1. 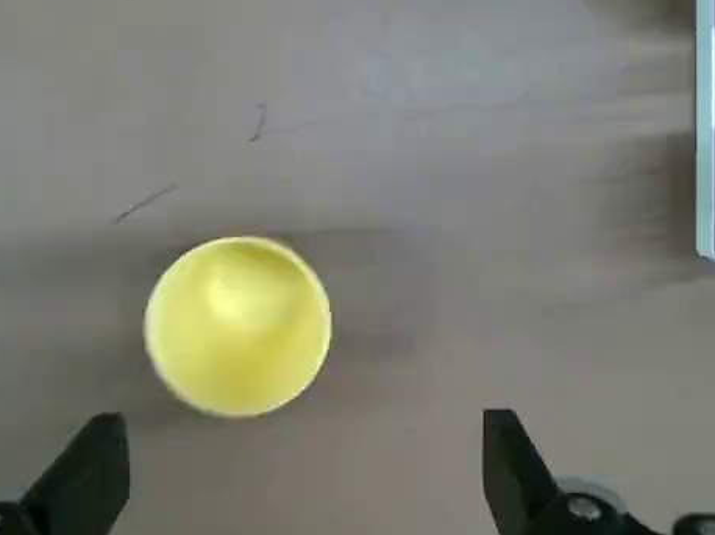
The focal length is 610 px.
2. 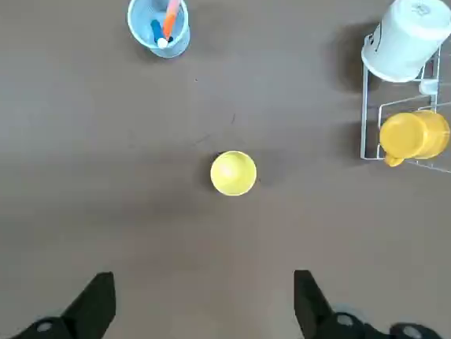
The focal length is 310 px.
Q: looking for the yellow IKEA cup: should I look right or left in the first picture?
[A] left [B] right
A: [A]
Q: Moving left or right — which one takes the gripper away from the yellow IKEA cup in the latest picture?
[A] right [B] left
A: [B]
